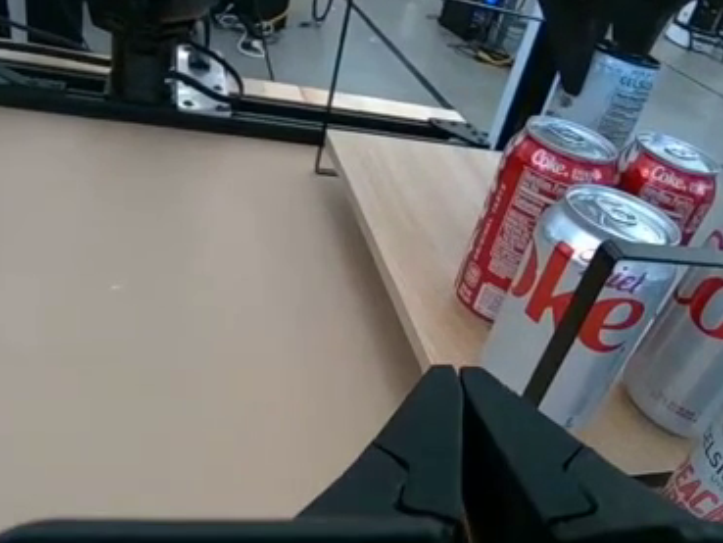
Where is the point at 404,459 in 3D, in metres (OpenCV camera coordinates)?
(0.005, 0.021, 0.070)

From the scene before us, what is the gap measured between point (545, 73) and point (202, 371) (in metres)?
1.94

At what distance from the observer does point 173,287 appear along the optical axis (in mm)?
434

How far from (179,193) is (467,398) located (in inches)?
19.24

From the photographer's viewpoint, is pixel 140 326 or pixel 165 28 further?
pixel 165 28

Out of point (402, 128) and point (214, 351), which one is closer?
point (214, 351)

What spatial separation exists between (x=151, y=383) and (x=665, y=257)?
0.892 feet

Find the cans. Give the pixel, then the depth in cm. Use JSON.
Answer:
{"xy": [622, 316], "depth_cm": 27.0}

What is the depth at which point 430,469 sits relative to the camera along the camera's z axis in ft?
0.22

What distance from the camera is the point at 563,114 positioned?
46.2cm

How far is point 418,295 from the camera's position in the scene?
412 mm

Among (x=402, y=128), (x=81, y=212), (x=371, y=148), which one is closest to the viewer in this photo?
(x=81, y=212)

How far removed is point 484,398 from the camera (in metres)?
0.09

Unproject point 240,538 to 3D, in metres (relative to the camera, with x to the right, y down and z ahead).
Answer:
(-0.007, 0.015, 0.035)

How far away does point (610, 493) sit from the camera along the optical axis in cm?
6.2

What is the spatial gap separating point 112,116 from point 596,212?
497mm

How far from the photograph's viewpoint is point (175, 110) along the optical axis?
630 millimetres

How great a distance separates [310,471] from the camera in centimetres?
33.1
